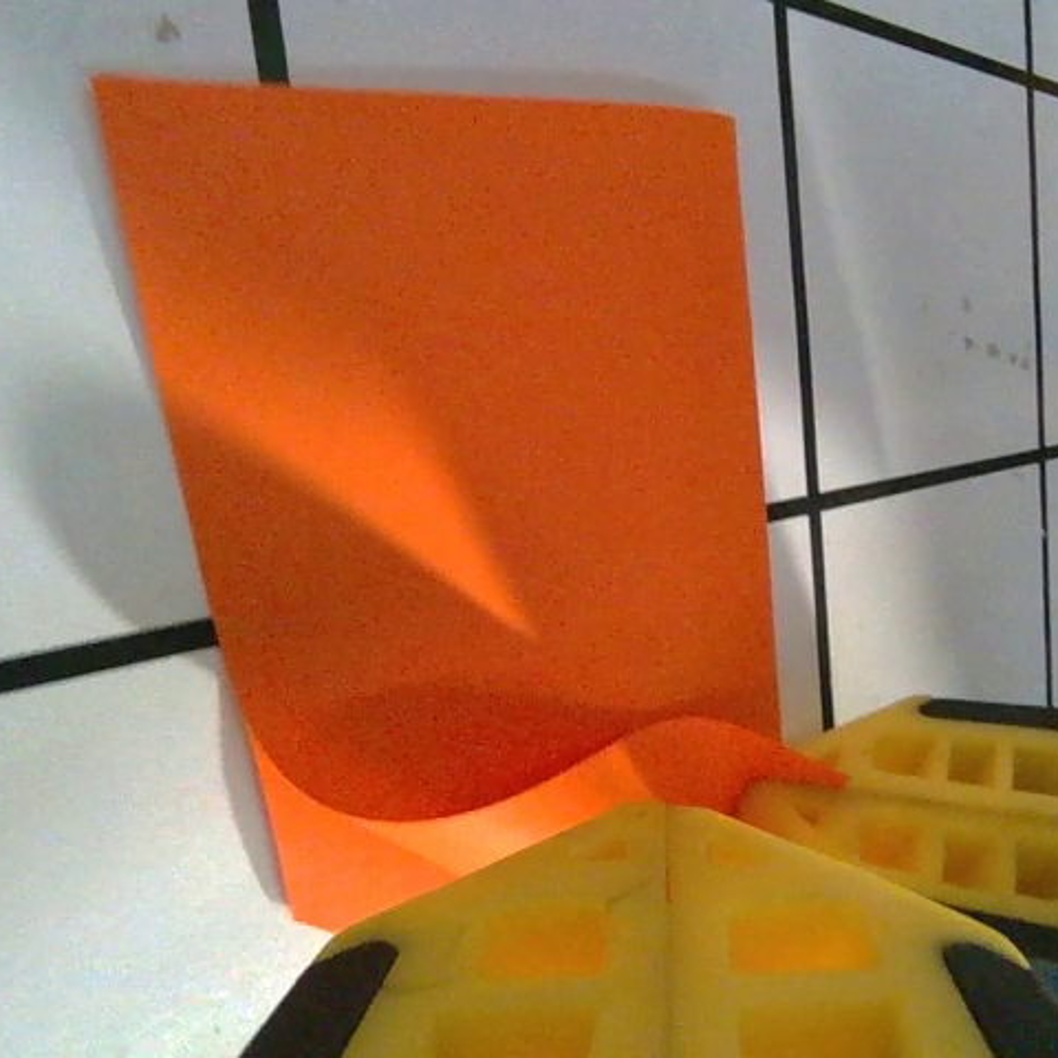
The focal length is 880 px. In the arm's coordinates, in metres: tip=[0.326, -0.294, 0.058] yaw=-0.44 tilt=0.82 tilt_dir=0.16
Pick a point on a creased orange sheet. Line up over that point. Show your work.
Creased orange sheet: at (450, 329)
Where the gripper would land: (444, 757)
Offset right in the picture ≈ 0.000 m
Offset up in the picture ≈ 0.063 m
Picture right, in the arm's axes = (cos(yaw), sin(yaw)) = (cos(-0.44), sin(-0.44)) = (0.905, -0.426)
Picture up, in the arm's axes = (-sin(yaw), cos(yaw)) = (0.426, 0.905)
Move = offset right × picture right + offset up × picture up = 0.000 × (0.905, -0.426) + 0.063 × (0.426, 0.905) = (0.027, 0.057) m
Target = tip + move = (0.326, -0.294) + (0.027, 0.057) = (0.353, -0.237) m
Length of the move = √(0.027² + 0.057²) = 0.063 m
Lined up before moving (within 0.02 m)? 0.063 ≥ 0.02, so no
